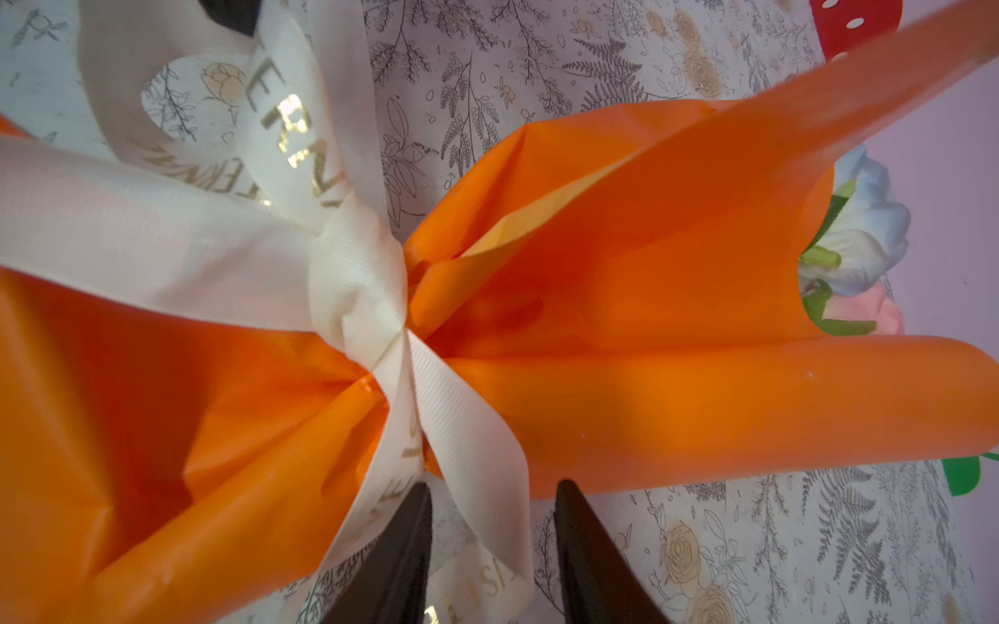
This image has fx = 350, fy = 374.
With the gripper as reference, the ribbon at column 102, row 217 sits to the left.
In the wrist view, the vertical jog that puts the tool tip in line with the ribbon at column 102, row 217 is 71 millimetres up.
